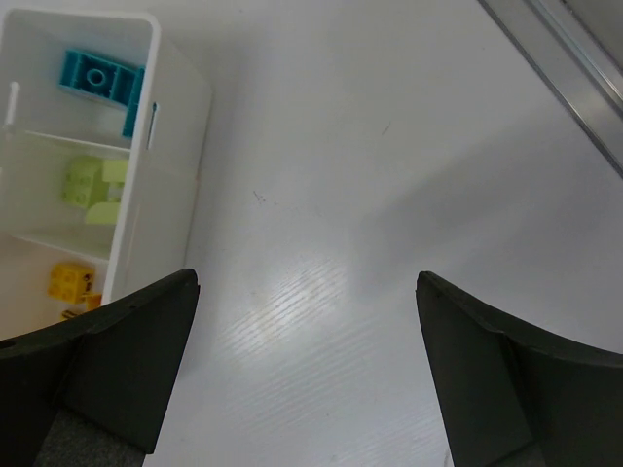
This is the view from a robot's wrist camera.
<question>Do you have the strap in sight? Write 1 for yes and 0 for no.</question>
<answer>0</answer>
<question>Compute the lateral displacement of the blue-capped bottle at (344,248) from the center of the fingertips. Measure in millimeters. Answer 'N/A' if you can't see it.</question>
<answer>N/A</answer>
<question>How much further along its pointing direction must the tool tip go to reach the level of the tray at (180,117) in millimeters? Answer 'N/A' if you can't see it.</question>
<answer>Approx. 180 millimeters</answer>
